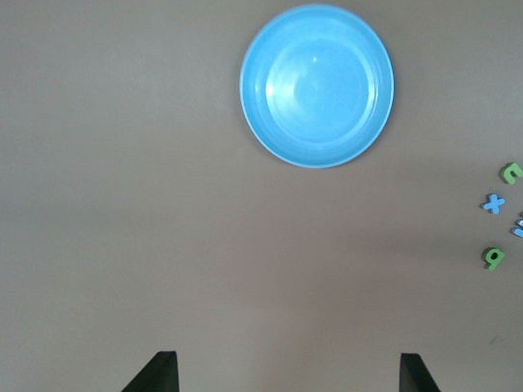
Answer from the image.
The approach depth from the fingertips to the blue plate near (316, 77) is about 14 inches.
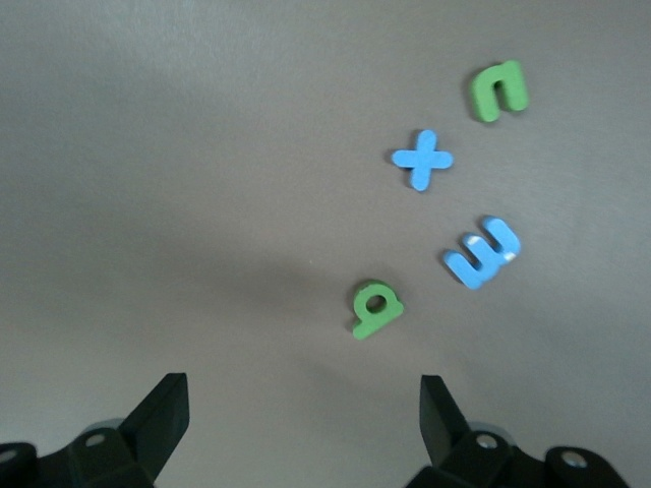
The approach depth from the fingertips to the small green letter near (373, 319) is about 2 inches.
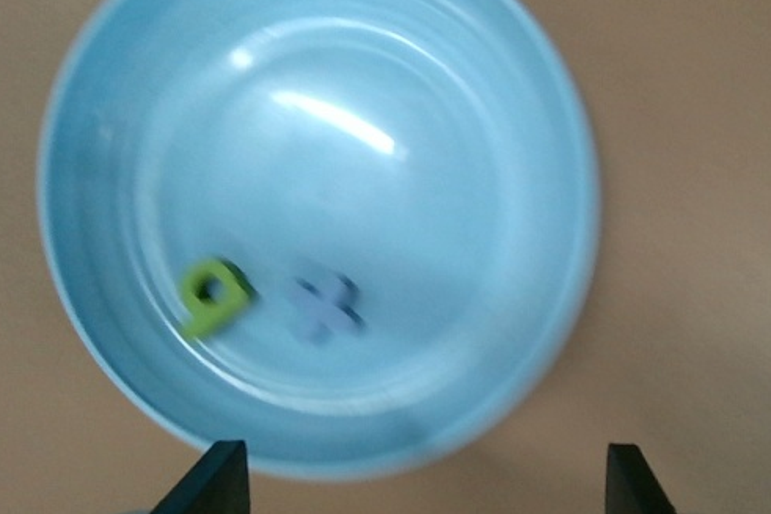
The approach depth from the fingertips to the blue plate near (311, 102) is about 3 inches.
